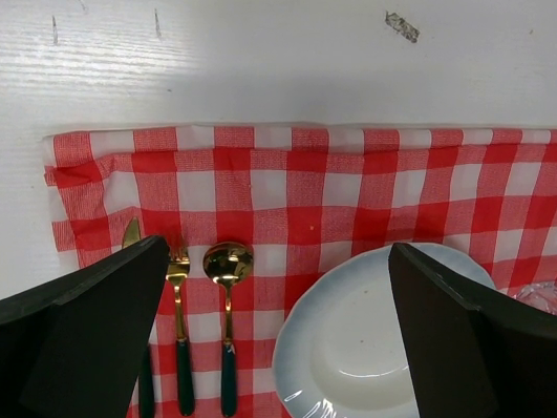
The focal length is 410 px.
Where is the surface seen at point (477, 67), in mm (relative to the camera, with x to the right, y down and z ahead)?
(159, -112, 318)

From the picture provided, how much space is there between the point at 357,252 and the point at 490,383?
0.28 m

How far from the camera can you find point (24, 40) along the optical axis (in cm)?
26.6

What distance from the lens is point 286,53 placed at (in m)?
0.29

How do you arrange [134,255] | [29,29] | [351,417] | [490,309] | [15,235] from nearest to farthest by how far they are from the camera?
1. [490,309]
2. [134,255]
3. [29,29]
4. [15,235]
5. [351,417]

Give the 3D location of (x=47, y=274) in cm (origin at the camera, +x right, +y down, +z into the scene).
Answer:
(-17.8, 5.1, 32.3)

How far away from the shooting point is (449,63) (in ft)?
1.03

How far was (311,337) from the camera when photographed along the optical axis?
1.137ft

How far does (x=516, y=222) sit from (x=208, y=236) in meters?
0.28

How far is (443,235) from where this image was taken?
357 millimetres

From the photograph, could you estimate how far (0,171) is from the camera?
291mm

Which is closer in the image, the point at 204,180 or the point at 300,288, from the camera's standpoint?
the point at 204,180

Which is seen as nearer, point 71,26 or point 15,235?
point 71,26

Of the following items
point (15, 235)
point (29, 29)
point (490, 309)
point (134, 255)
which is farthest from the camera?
point (15, 235)

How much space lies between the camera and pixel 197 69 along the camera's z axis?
288 mm

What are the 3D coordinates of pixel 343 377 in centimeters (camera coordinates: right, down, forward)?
(6.2, 15.9, 38.8)

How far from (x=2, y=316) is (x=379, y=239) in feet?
1.00

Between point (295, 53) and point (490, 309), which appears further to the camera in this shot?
point (295, 53)

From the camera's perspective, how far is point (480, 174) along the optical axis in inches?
13.52

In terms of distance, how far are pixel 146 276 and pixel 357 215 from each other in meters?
0.23

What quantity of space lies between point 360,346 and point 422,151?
18.9 cm

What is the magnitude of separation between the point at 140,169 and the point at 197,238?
69 mm

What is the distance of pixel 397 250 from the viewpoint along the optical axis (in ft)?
0.46
